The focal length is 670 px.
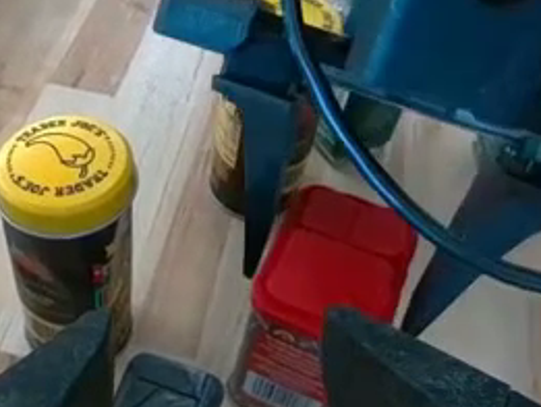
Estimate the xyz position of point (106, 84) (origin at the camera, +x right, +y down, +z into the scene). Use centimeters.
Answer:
(-10.4, -7.6, 41.7)

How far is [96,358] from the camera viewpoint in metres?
0.085

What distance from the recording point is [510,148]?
0.764ft

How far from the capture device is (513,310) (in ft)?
1.154

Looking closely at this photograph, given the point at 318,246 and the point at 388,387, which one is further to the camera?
the point at 318,246

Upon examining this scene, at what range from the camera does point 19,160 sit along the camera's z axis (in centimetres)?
21.7

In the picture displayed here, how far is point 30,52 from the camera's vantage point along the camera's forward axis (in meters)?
0.426

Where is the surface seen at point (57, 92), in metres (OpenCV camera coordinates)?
(-0.132, -0.069, 0.404)

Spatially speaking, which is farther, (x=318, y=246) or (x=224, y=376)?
(x=224, y=376)

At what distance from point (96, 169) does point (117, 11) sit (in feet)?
0.936

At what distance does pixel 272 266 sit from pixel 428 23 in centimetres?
9.5

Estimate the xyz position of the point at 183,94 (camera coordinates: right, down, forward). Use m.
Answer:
(-0.055, -0.068, 0.421)

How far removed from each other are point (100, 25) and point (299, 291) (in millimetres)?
297

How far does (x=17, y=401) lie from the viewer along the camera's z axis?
0.068 metres

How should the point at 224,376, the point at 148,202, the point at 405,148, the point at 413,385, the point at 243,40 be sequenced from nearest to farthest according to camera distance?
the point at 413,385 → the point at 243,40 → the point at 224,376 → the point at 148,202 → the point at 405,148

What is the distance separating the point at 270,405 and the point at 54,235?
0.116 metres

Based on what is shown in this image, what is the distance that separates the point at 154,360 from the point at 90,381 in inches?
5.17

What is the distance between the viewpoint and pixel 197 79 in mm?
433

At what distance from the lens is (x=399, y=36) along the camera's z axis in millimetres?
193

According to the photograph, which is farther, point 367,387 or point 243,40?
point 243,40

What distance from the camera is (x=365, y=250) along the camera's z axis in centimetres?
25.1

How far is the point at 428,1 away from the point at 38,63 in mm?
304

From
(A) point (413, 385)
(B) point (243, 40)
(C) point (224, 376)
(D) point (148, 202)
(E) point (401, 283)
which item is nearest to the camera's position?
(A) point (413, 385)
